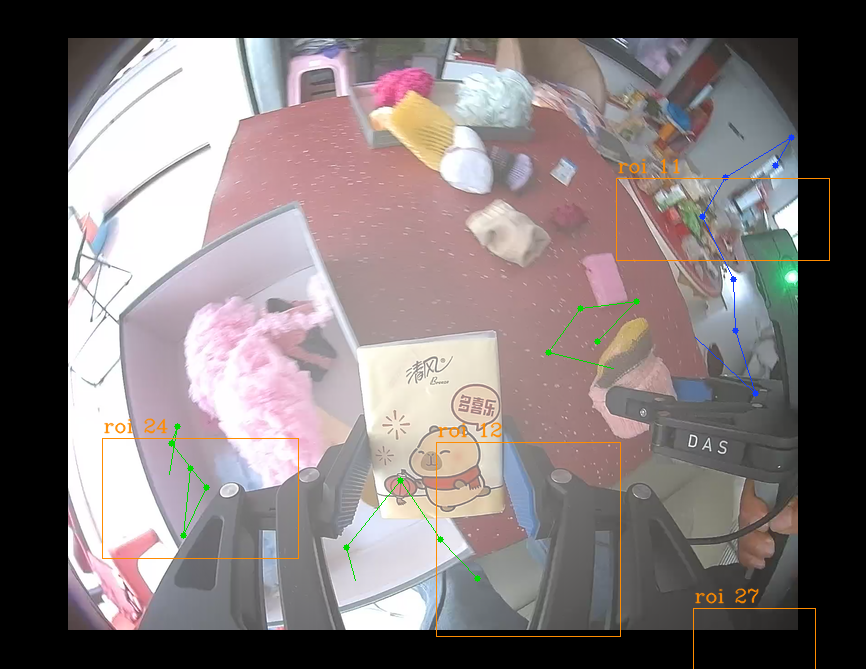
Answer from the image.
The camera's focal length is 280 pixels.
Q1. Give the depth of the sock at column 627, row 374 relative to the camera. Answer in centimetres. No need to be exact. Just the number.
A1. 15

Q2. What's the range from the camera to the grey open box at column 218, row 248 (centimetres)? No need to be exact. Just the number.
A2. 15

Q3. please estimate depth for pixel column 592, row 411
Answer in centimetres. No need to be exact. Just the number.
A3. 26

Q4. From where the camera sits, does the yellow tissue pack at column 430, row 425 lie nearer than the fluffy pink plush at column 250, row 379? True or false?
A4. True

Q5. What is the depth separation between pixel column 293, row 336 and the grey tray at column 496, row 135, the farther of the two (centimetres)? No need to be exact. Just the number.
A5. 16

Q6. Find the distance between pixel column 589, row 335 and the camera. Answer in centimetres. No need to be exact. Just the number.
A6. 29

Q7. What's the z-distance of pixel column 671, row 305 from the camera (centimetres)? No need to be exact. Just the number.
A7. 34

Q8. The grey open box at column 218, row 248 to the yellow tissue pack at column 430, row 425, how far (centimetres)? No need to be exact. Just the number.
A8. 19

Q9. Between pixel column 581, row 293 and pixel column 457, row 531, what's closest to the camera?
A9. pixel column 457, row 531

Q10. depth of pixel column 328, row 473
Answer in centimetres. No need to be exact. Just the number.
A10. 7

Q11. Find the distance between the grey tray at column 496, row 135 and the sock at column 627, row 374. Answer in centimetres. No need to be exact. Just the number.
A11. 40

